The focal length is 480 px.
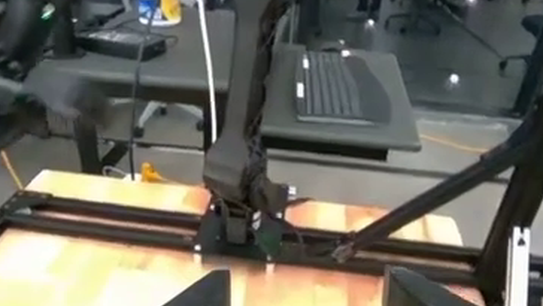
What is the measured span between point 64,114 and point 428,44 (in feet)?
12.52

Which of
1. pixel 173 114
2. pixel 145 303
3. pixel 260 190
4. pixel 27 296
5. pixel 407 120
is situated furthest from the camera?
pixel 173 114

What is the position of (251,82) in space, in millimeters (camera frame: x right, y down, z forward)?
(-26, -85, 606)

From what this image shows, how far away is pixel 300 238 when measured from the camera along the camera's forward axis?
73.7 cm

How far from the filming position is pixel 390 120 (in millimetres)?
1039

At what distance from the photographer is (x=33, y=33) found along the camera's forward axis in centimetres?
31.6

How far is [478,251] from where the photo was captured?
0.74 m

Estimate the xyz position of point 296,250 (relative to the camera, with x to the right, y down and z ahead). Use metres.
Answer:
(0.036, 0.146, 0.717)

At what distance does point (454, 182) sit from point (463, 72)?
348.2 centimetres

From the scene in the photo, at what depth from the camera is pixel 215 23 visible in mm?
1347

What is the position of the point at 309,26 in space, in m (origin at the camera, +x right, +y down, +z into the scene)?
(0.286, -0.968, 3.854)

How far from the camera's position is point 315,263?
0.70 meters

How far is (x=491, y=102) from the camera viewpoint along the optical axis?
3.84m

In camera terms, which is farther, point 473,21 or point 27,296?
point 473,21

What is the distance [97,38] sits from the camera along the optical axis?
108.1 centimetres

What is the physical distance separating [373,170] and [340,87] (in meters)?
1.82

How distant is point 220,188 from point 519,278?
1.338 feet

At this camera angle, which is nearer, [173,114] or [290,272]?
[290,272]

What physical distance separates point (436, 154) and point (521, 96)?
3.724 ft

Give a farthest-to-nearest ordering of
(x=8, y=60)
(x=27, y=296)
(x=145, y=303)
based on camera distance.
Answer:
(x=145, y=303) → (x=27, y=296) → (x=8, y=60)

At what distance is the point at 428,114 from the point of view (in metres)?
3.76

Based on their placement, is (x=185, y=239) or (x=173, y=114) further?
(x=173, y=114)

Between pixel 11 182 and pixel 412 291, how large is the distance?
2789mm
